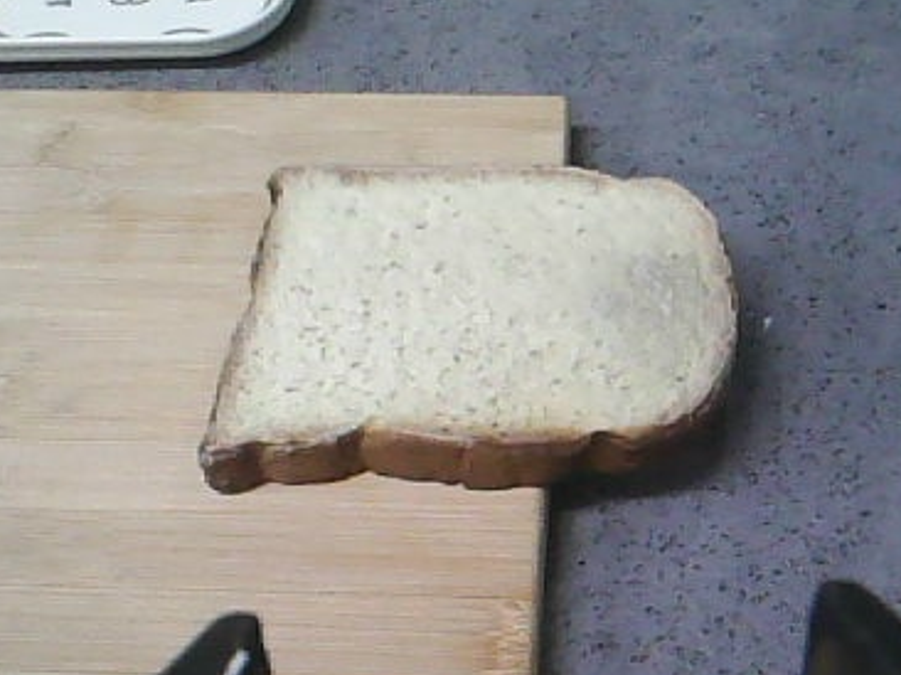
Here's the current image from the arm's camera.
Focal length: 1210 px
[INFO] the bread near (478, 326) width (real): 13.5cm.
